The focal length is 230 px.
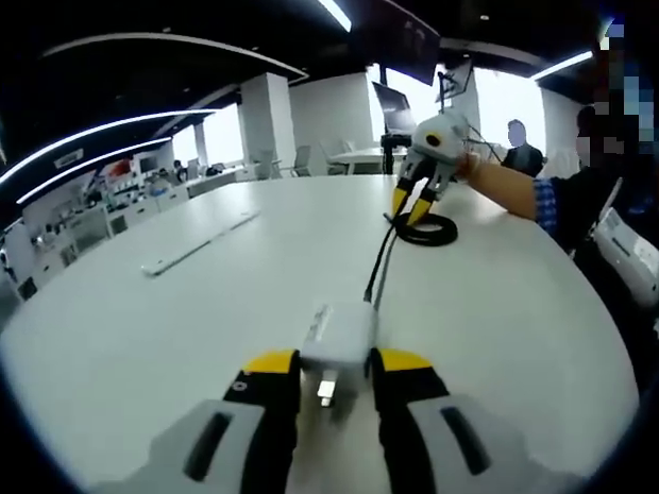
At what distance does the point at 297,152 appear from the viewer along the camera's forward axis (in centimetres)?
354.6

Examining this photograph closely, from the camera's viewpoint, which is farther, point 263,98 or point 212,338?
point 263,98

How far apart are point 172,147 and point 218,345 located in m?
8.22

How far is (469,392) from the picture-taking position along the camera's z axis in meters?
0.09

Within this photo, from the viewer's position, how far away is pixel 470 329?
0.446 feet

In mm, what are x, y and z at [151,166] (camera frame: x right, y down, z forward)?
(-3992, -1797, 3586)

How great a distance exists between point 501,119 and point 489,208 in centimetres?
441.8

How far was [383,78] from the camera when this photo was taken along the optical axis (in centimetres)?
80.2

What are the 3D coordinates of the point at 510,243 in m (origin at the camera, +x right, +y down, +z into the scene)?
(0.252, -0.004, 0.236)

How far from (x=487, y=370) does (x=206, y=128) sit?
710.9cm

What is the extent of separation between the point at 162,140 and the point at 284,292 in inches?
314.62

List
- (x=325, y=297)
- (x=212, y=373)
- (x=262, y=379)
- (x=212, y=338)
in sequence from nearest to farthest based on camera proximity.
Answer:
(x=262, y=379) < (x=212, y=373) < (x=212, y=338) < (x=325, y=297)

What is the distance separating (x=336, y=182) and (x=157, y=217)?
28.01 inches

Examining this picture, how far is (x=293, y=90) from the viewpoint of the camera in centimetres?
435.0

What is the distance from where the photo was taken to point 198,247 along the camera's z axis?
1.125ft

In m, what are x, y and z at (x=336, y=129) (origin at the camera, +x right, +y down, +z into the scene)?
(0.147, -2.562, 4.397)

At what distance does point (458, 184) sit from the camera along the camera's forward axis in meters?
0.58

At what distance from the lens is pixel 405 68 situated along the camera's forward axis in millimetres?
764

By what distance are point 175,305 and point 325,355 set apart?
19.7 cm

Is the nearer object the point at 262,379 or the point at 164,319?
the point at 262,379

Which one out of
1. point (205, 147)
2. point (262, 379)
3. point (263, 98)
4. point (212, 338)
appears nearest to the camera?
point (262, 379)

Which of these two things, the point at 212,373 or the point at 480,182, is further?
the point at 480,182

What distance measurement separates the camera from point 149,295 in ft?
0.71
